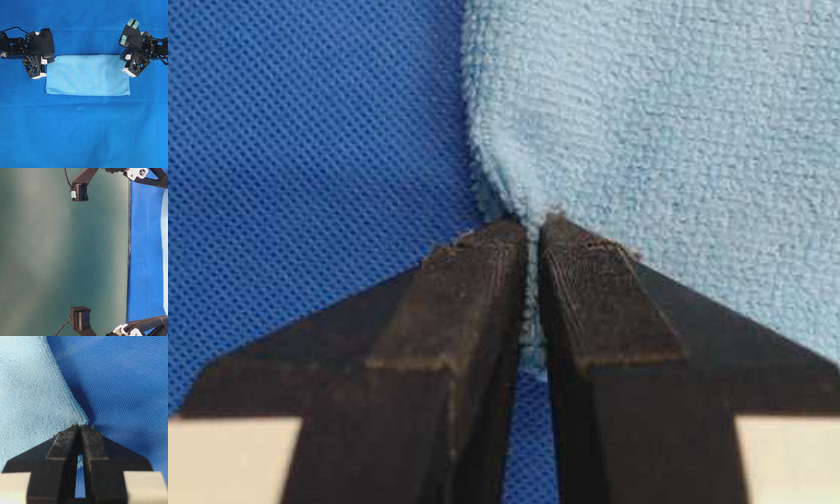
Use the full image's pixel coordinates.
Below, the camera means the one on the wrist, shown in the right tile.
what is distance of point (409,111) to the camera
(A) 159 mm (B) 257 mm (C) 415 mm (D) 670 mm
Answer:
A
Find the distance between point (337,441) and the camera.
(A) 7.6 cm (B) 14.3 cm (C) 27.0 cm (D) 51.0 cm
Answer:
A
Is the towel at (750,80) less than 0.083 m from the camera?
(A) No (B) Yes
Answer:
A
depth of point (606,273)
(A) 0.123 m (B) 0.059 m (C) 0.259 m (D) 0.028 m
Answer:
A
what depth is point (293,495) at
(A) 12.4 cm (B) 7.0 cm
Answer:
B
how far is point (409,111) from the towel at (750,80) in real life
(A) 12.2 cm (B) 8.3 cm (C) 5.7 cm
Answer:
C
